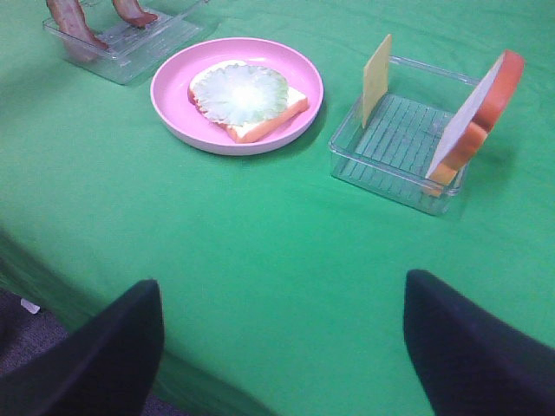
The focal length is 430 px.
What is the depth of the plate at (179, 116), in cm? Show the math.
True span ≈ 20.1 cm
Edges: (151, 96), (323, 96)
Apparent span = 323 − 151 = 172 px
Distance = focal length × true span ÷ apparent span = 430 × 20.1 ÷ 172 = 50.2 cm
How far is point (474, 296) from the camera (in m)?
0.383
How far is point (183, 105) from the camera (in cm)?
52.8
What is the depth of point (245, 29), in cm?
65.8
